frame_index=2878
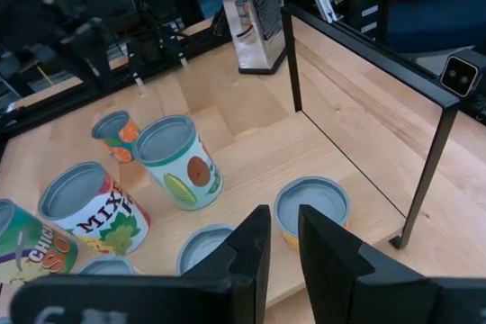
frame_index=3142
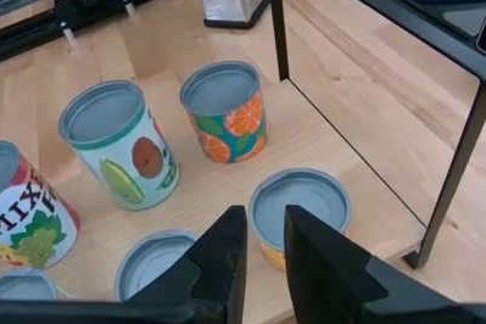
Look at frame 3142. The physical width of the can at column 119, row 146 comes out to 5.7 cm.
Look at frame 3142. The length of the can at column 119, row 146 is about 10.3 cm.
